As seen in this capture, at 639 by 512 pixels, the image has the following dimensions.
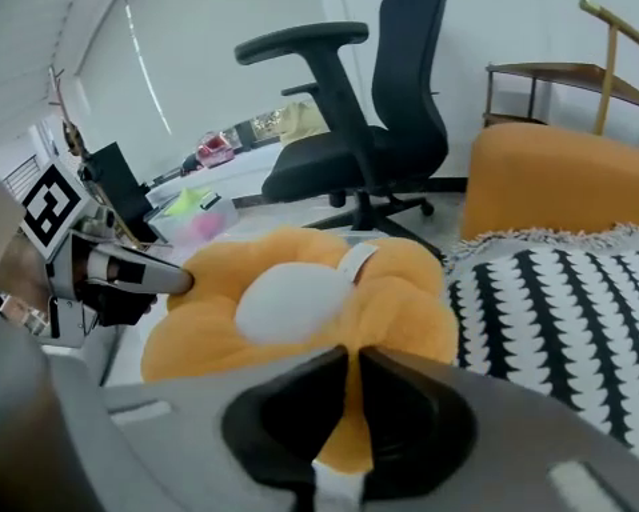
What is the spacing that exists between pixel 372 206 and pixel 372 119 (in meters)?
0.56

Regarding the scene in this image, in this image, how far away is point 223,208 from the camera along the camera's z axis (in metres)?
1.47

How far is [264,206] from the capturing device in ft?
5.18

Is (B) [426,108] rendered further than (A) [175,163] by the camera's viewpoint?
No

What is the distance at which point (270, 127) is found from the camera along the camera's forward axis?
4.443ft

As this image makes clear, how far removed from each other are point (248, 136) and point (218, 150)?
26.0 centimetres

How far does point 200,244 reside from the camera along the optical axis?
144.6 centimetres

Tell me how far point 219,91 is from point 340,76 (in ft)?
4.60

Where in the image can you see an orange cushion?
[580,182]

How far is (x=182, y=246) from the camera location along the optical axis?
1.54m

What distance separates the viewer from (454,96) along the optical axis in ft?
2.24

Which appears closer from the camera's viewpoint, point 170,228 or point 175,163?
point 170,228

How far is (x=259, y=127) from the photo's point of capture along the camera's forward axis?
1.38 metres

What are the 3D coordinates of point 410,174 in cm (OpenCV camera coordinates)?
(23.4, -21.8, 47.2)

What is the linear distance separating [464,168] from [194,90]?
1995 millimetres

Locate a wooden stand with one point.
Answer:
(594, 74)

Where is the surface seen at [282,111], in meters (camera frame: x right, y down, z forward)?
(-0.265, -0.904, 1.121)

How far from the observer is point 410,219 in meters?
0.89

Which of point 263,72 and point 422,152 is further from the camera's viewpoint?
point 263,72
